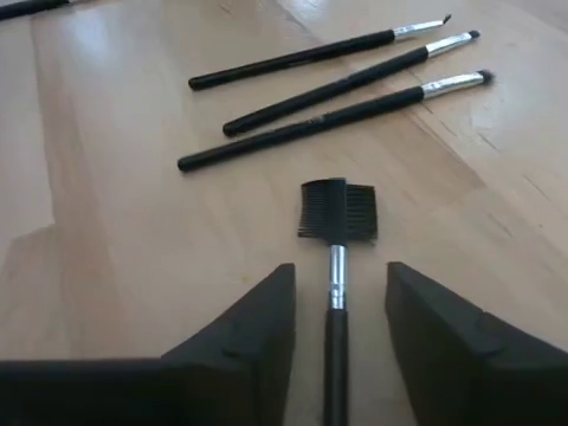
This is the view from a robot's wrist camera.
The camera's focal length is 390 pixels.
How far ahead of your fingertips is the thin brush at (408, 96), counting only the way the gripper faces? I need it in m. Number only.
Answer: 0.07
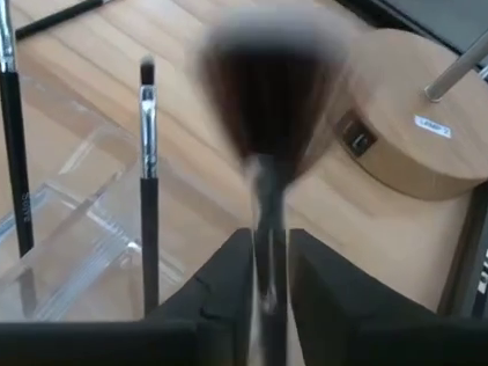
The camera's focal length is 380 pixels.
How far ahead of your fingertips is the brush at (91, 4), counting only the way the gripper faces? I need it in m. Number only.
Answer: 0.20
